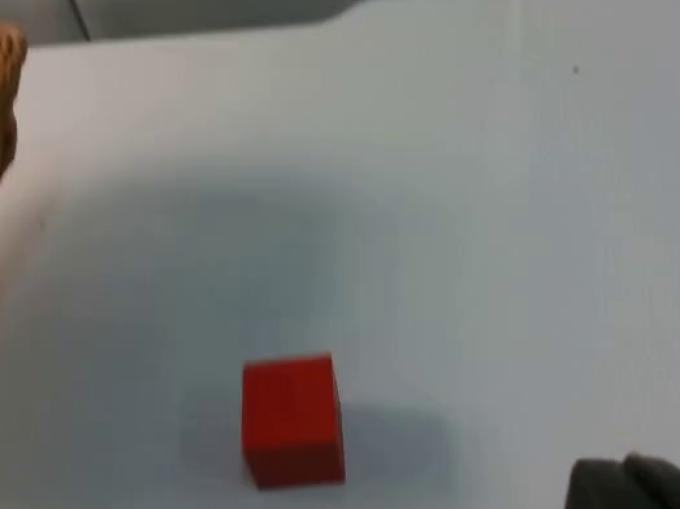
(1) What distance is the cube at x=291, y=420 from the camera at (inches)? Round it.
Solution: approx. 16 inches
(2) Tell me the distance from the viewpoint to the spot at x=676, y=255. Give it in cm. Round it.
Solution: approx. 50 centimeters
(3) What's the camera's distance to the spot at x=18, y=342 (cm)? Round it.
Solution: approx. 52 centimeters
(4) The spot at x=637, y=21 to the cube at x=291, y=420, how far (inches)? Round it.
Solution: approx. 18 inches
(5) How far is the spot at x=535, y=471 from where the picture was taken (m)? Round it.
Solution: approx. 0.42 meters
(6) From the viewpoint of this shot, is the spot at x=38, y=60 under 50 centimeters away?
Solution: no
